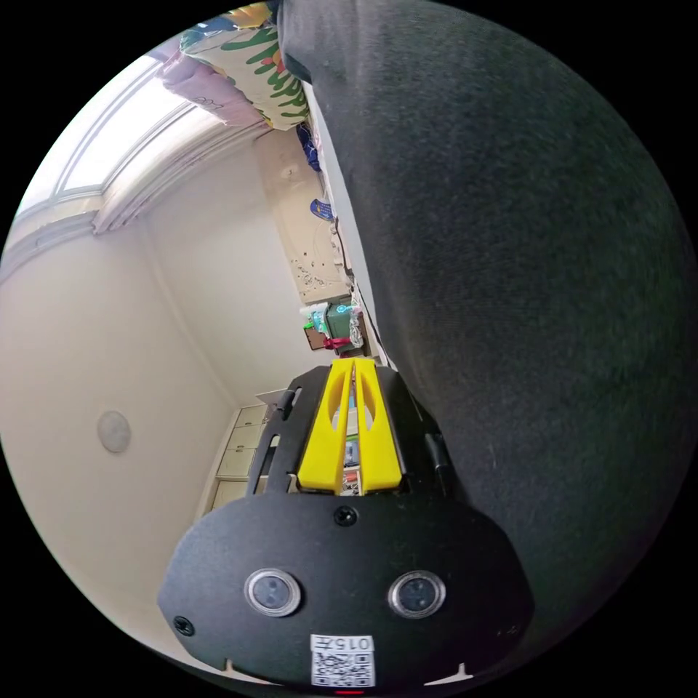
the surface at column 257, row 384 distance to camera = 3.40 m
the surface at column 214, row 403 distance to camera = 3.10 m
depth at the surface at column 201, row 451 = 2.48 m
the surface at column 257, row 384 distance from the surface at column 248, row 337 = 0.97 m
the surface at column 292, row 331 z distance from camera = 2.92 m
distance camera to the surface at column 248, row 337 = 2.89 m
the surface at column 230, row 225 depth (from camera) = 2.02 m
